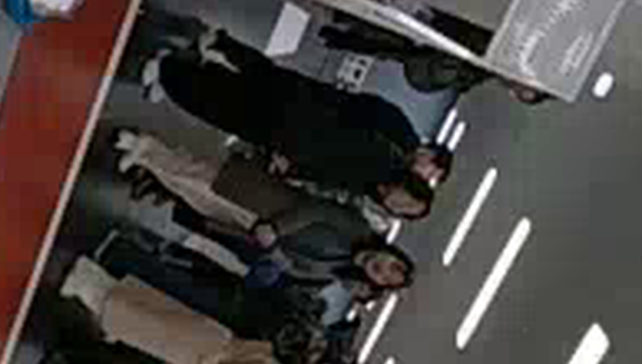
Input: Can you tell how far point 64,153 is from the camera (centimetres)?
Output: ~304.6 centimetres
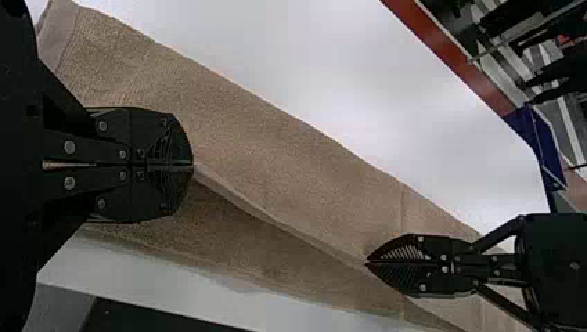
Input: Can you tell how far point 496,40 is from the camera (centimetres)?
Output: ~420.1 centimetres
